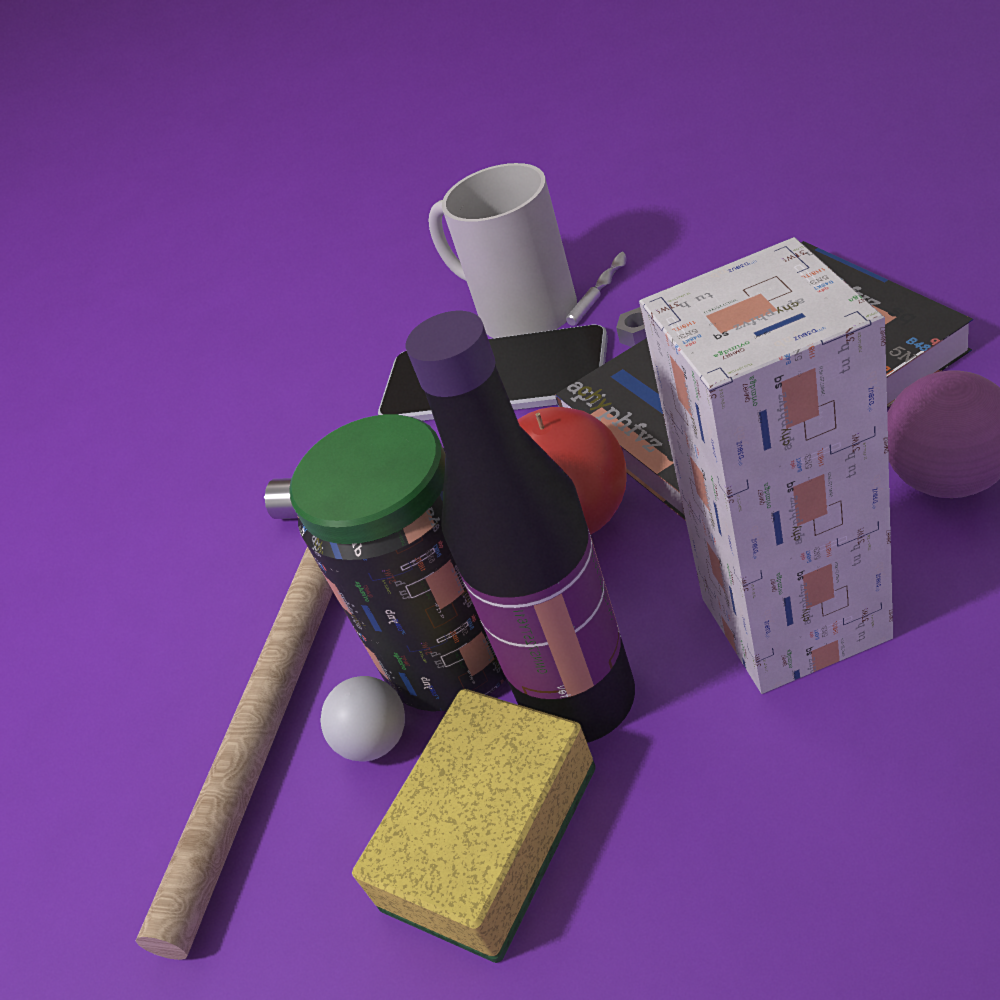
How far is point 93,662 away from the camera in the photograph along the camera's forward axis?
664 millimetres

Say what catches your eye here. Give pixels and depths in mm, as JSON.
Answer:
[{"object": "ball", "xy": [946, 434], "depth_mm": 534}]

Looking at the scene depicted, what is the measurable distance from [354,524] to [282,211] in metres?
0.66

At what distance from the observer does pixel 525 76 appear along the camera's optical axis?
111.6 cm

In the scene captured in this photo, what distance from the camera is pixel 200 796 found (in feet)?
1.77

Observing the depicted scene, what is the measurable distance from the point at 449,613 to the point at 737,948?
19.2cm

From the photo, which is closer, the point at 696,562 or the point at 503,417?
the point at 503,417

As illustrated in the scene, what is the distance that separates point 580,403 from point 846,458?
0.26 meters

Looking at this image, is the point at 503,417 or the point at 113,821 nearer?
the point at 503,417

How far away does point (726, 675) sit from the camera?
536 mm

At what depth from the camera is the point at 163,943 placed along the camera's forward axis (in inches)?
19.32

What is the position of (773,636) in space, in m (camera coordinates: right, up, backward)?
(0.126, -0.063, -0.496)

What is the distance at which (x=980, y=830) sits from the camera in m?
0.45

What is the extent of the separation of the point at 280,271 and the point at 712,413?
2.112 ft

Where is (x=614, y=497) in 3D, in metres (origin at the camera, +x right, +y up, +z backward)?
(0.064, 0.001, -0.596)

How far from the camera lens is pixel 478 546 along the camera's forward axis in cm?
43.9

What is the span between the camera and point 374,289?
2.927 feet

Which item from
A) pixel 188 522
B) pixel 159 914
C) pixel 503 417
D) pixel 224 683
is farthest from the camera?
pixel 188 522
